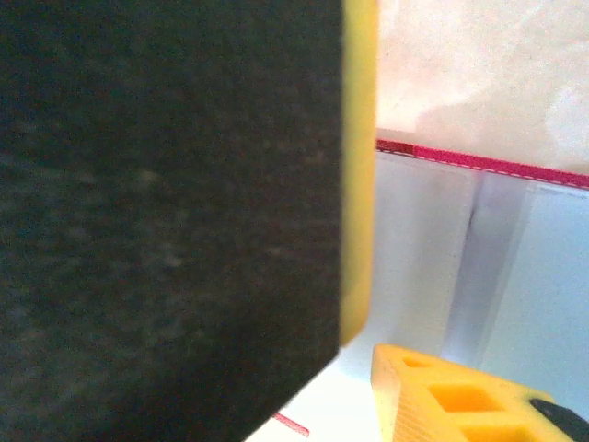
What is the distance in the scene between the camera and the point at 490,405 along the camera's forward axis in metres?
0.066

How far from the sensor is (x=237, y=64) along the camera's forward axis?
2.6cm

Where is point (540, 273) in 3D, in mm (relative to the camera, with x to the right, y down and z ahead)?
(63, 12, 92)

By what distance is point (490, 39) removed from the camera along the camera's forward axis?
91 mm

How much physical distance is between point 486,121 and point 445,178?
0.058 feet

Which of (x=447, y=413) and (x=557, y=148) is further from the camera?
(x=557, y=148)

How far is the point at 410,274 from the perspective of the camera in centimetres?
10.9

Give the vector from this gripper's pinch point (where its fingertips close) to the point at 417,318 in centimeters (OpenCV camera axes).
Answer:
(3.7, -0.7, 1.6)

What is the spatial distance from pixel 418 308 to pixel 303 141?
92 millimetres

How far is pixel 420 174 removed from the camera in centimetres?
10.4

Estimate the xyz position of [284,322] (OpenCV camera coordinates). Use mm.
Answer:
(-1, 9, 32)

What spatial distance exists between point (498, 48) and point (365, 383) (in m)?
0.106

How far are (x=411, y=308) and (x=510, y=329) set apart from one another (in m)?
0.026

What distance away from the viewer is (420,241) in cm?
10.6

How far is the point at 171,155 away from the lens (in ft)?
0.078

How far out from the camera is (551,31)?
85 millimetres

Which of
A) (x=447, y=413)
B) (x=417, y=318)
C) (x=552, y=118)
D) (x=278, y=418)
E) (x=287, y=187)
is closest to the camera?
(x=287, y=187)

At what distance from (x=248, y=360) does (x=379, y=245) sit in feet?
0.289

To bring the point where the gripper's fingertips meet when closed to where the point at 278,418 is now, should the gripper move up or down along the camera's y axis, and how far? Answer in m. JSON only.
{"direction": "down", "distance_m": 0.040}

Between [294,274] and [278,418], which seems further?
[278,418]

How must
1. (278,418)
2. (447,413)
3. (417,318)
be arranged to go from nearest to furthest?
(447,413) < (417,318) < (278,418)

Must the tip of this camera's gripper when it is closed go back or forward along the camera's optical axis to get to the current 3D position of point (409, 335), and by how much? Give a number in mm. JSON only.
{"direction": "forward", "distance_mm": 18}

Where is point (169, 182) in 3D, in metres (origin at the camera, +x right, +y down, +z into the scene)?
(-0.008, -0.003, 0.024)

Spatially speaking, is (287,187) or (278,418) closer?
(287,187)

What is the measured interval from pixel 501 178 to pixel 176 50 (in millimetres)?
94

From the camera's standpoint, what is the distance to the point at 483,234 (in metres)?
0.098

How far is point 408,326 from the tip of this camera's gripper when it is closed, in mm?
39
